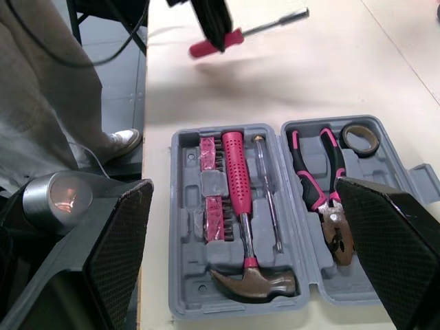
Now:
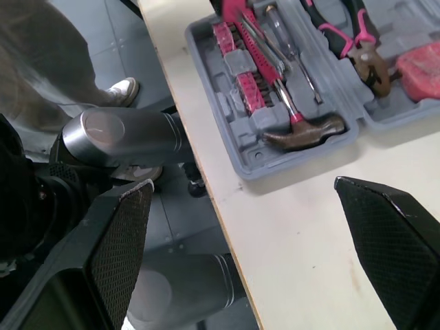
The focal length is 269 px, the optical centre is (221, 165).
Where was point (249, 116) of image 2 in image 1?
[204, 243]
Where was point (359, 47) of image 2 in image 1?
[331, 205]
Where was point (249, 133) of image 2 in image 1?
[199, 262]
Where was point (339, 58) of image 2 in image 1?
[309, 210]
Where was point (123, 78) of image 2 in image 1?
[129, 127]
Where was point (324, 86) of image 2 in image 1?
[287, 236]
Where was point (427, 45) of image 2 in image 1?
hidden
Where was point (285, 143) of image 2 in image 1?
[230, 288]
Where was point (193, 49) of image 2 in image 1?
[174, 153]
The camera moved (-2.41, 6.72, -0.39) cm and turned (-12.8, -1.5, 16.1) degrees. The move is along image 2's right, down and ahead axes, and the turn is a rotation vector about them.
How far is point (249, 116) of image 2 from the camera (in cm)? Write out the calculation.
In image 1: (204, 243)
Lens distortion: small
Without the rotation = (204, 243) rotated by (12.8, 1.5, -16.1) degrees = (225, 182)
Shift in y = 182 - 116 = 66 px
Pixels from centre = 182 - 165 = 17 px
Depth = (focal length × move down - pixels from centre × move ahead) / shift = (269 × 6.72 - 17 × (-0.39)) / 66 = (1807.68 - (-6.63)) / 66 = 1814.31 / 66 = 27.5 cm
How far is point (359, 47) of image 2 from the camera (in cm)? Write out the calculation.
In image 1: (331, 205)
Lens distortion: small
Without the rotation = (331, 205) rotated by (12.8, 1.5, -16.1) degrees = (338, 112)
Shift in y = 112 - 47 = 65 px
Pixels from centre = 112 - 165 = -53 px
Depth = (focal length × move down - pixels from centre × move ahead) / shift = (269 × 6.72 - (-53) × (-0.39)) / 65 = (1807.68 - 20.67) / 65 = 1787.01 / 65 = 27.5 cm
